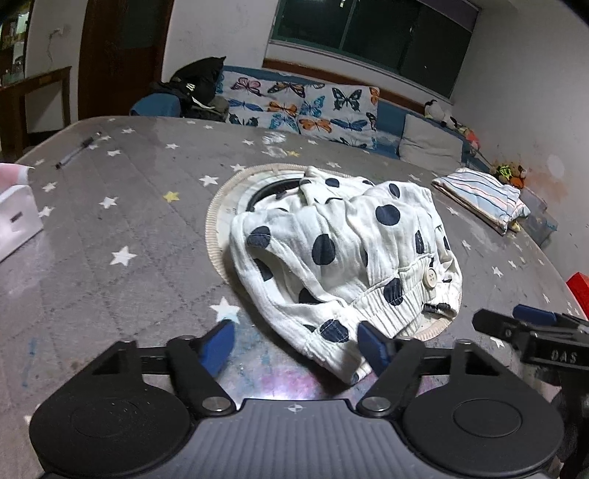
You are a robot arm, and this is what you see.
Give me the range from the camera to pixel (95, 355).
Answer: Maybe 5.5 in.
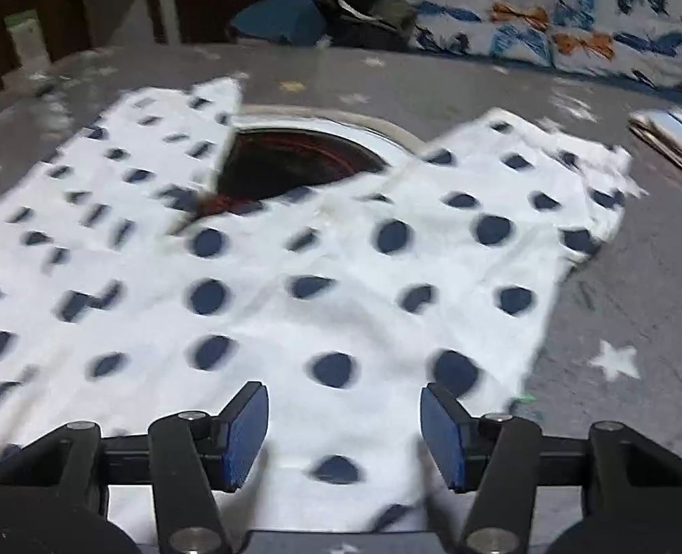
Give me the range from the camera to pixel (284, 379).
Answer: Maybe 8.0 in.
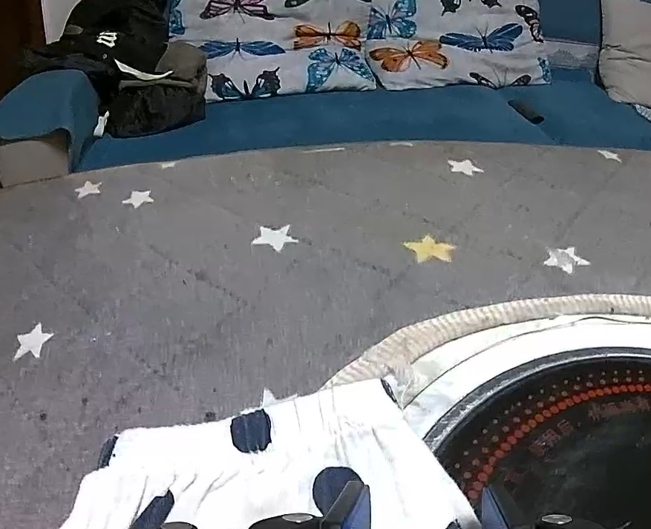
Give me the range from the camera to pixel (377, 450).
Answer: Maybe 7.2 in.
